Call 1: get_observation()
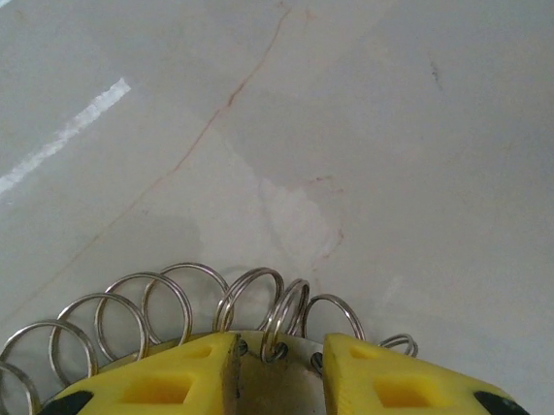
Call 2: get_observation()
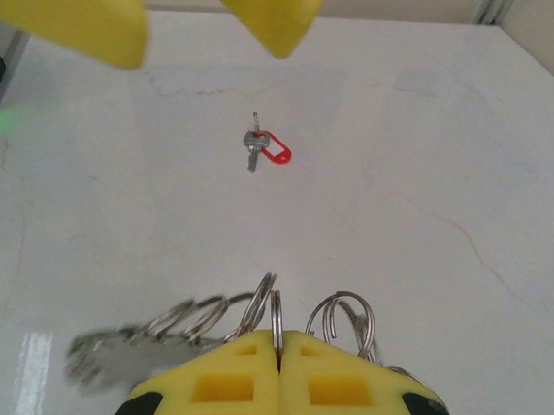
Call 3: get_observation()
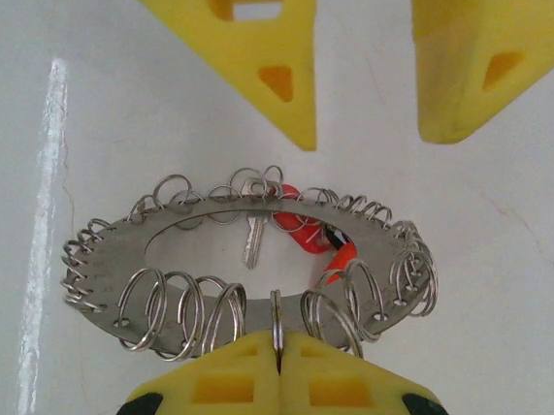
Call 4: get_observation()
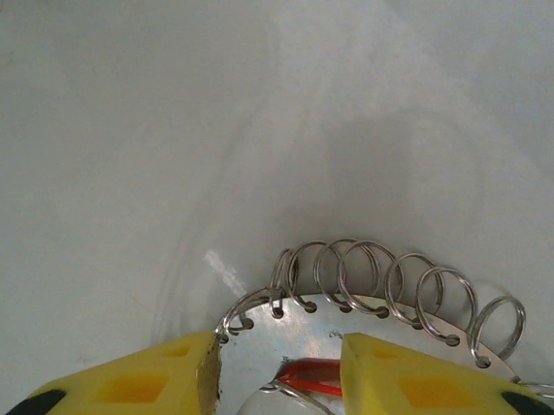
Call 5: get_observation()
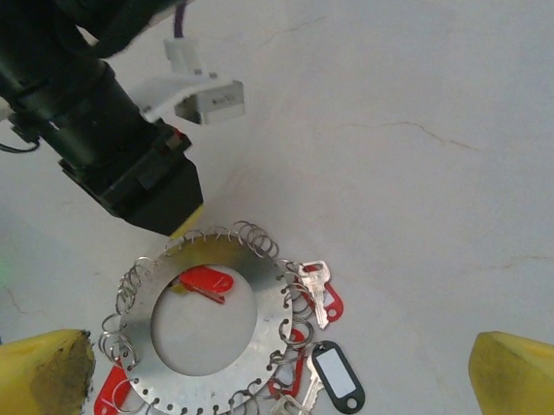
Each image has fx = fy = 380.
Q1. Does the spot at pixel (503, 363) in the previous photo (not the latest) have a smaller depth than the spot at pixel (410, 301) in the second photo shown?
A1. yes

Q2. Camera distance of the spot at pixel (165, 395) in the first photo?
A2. 7.2 centimeters

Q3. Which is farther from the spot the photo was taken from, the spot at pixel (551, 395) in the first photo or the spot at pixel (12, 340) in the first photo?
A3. the spot at pixel (551, 395) in the first photo

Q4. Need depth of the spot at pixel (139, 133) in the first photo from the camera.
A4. 9.9 centimeters

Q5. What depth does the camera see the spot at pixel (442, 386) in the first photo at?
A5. 6.5 centimeters

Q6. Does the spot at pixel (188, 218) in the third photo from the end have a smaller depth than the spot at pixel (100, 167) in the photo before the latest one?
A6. no

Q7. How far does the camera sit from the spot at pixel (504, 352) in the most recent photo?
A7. 8.1 centimeters

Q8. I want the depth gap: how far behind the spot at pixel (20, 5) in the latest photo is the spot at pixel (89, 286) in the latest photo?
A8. 15.4 centimeters

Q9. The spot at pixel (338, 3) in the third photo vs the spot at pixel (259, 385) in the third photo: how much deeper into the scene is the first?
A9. 18.8 centimeters

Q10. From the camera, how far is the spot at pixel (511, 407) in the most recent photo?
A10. 7.9 centimeters

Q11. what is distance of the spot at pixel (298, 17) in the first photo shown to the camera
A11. 11.9 centimeters

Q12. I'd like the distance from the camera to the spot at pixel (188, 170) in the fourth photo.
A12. 13.9 centimeters

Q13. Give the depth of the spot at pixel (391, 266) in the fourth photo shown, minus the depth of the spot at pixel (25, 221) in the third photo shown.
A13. -7.8 centimeters

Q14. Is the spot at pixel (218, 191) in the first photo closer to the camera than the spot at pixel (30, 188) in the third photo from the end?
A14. yes

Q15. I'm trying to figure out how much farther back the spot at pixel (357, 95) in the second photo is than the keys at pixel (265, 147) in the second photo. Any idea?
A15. 8.1 centimeters

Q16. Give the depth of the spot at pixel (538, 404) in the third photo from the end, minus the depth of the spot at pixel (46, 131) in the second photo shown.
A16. -10.6 centimeters

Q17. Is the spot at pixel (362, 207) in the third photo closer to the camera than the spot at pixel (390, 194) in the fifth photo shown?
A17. yes

